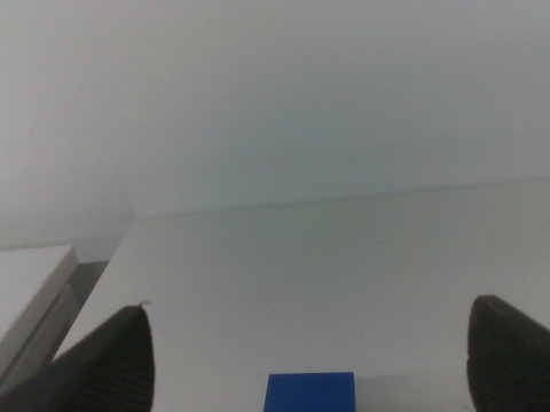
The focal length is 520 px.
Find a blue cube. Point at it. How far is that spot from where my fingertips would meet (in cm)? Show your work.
Where the fingertips would meet: at (310, 341), depth ≈ 11.9 cm
Blue cube: at (301, 393), depth ≈ 29.2 cm
Ahead = object depth - fingertip depth = 29.2 - 11.9 = 17.3 cm
Right of the fingertips ≈ 0.1 cm
Down from the fingertips ≈ 7.4 cm
Total distance = √(ahead² + right² + down²) = √(17.3² + 0.1² + 7.4²) = 18.8 cm
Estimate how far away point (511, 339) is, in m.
0.097
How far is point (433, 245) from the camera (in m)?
0.526
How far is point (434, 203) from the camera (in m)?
0.612
